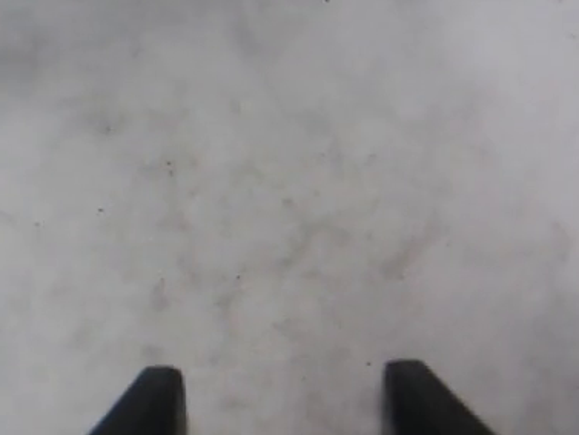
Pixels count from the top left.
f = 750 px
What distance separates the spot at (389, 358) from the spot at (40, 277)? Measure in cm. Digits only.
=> 12.0
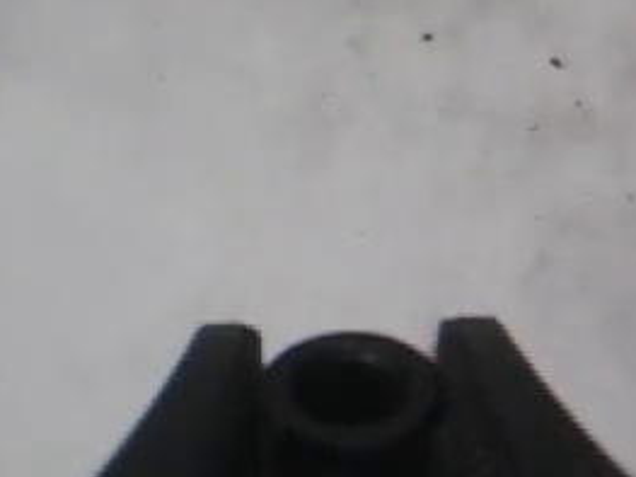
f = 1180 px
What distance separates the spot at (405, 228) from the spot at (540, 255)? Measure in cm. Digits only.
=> 3.0
